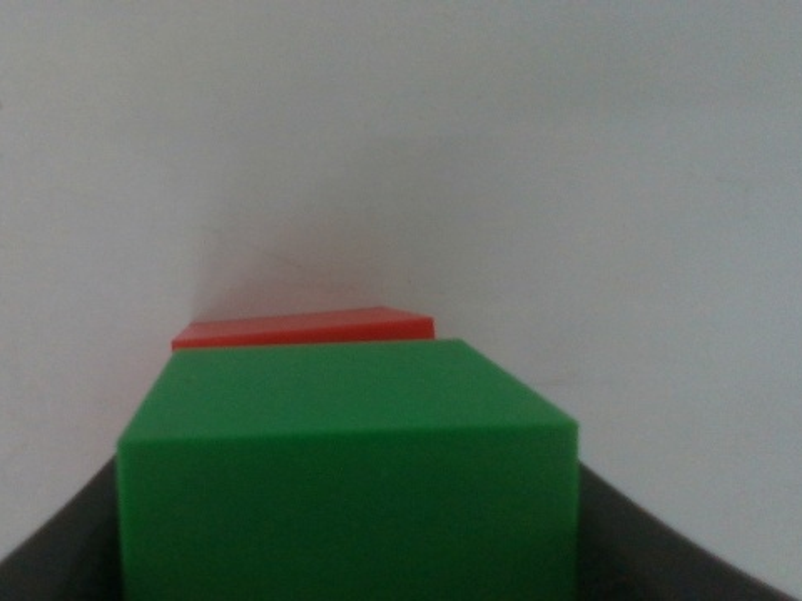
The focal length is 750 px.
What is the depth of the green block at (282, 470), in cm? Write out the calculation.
Actual size: about 5.6 cm
Edge pixels: (119, 470), (577, 470)
Apparent size = 577 - 119 = 458 px
Distance from the camera = focal length * actual size / apparent size = 750 * 5.6 / 458 = 9.2 cm
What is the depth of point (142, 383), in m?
0.188
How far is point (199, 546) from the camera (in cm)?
8.4
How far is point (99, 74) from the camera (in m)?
0.185
